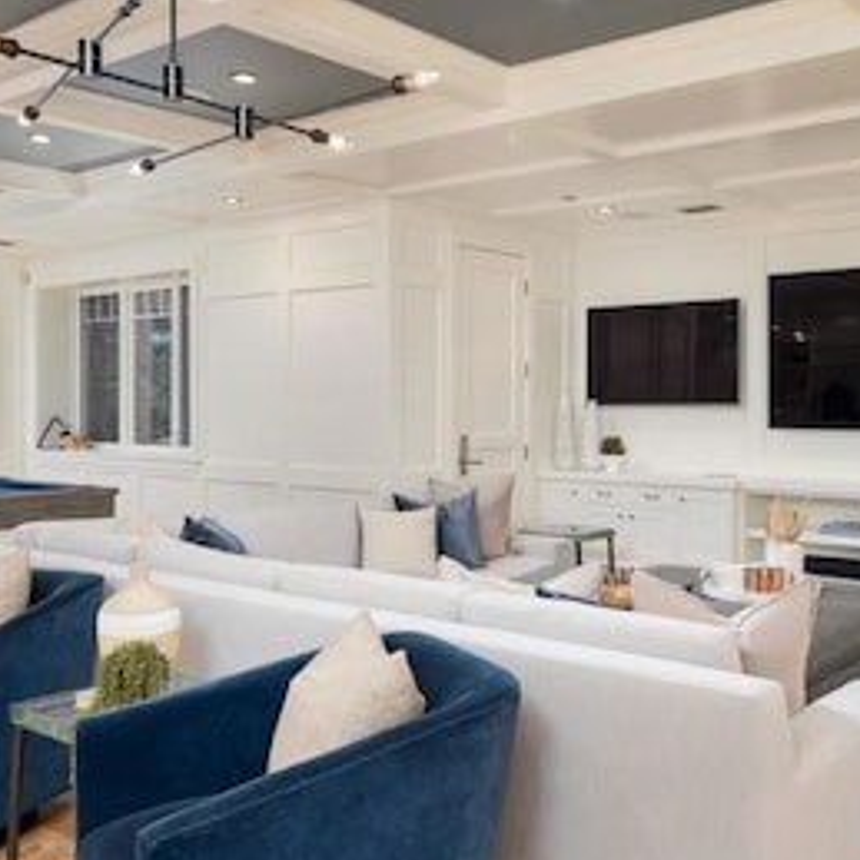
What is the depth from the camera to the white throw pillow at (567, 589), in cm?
311.1
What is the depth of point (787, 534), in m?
5.387
